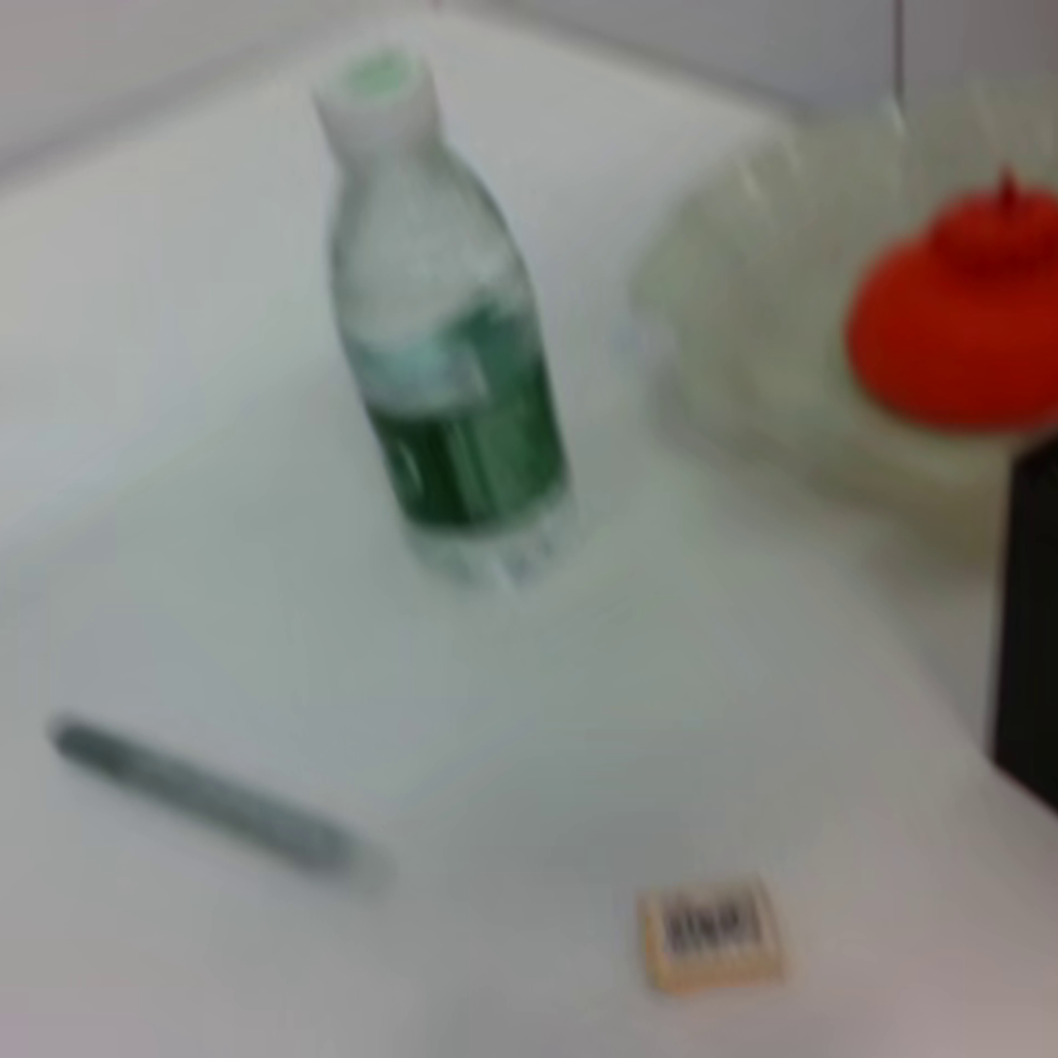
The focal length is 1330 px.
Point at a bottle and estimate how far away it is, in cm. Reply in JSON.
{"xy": [444, 366], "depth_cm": 38.6}
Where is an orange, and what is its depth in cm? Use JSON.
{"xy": [984, 307], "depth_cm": 42.0}
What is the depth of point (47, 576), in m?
0.508
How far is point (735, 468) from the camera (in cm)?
46.3
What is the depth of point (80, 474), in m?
0.554
